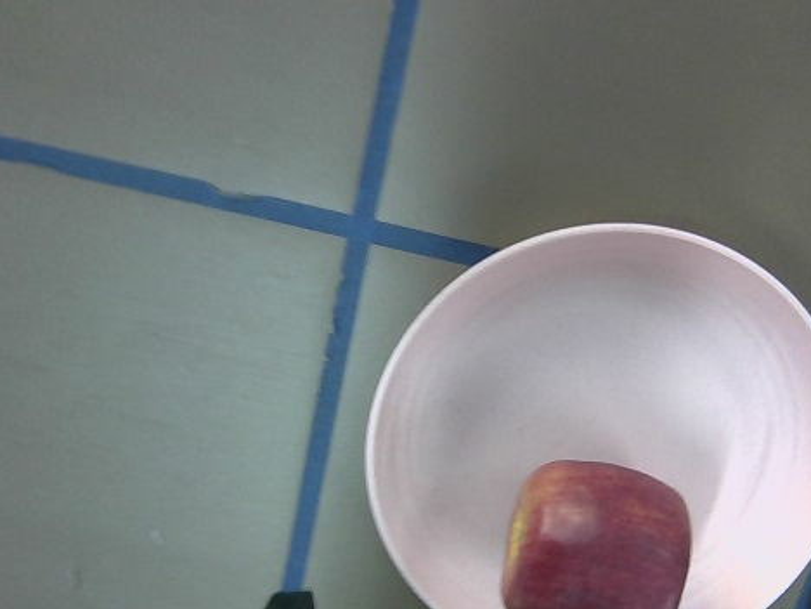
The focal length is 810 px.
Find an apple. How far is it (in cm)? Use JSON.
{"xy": [598, 536], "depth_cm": 29.1}
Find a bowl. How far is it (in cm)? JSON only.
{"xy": [633, 346], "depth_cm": 33.8}
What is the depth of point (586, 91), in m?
0.312
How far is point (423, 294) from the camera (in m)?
0.338
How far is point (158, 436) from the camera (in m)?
0.361
